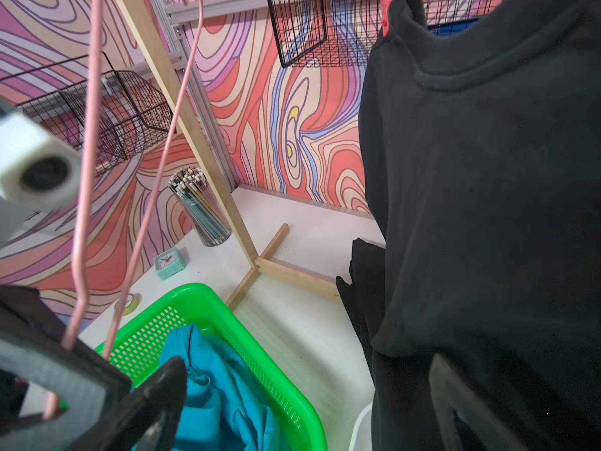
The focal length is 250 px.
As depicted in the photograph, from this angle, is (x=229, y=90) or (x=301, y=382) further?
(x=229, y=90)

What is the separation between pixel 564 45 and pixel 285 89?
601mm

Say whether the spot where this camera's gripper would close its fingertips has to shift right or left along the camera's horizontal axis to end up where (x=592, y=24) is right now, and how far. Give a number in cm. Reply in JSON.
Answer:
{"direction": "right", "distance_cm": 7.9}

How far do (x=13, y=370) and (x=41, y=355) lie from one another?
1.1 centimetres

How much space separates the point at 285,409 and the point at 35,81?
0.68 meters

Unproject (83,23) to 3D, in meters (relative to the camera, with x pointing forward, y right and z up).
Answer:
(0.519, -0.432, 0.376)

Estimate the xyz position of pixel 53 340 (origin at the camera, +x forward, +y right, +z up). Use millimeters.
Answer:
(110, -103, -45)

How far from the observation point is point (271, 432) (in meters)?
0.32

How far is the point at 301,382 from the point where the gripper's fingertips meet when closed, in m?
0.38

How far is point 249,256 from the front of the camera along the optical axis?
552 millimetres

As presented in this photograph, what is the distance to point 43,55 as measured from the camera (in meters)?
0.48

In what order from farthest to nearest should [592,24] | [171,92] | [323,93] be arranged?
[323,93] > [171,92] > [592,24]

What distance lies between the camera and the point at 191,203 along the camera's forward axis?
0.61 metres

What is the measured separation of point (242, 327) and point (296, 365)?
12.1cm

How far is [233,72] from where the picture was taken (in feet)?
2.15

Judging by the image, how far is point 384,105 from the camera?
10.10 inches

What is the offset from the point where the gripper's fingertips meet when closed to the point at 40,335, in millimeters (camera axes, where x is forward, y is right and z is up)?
(14, -116, 9)

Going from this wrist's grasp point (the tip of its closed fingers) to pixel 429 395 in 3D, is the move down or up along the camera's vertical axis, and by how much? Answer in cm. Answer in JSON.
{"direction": "down", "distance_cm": 9.2}

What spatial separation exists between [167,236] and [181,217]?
2.68 inches

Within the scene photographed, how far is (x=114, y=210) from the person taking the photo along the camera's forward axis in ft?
2.12

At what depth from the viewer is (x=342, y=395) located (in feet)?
1.29

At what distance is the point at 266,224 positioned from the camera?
0.72 meters

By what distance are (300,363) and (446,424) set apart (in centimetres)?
39.8

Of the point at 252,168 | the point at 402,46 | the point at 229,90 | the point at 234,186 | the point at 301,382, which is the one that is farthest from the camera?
the point at 234,186

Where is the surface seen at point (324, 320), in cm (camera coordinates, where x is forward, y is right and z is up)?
(48.7, 4.7, -17.1)

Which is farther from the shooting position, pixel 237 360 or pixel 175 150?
pixel 175 150

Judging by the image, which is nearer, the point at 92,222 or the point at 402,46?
the point at 402,46
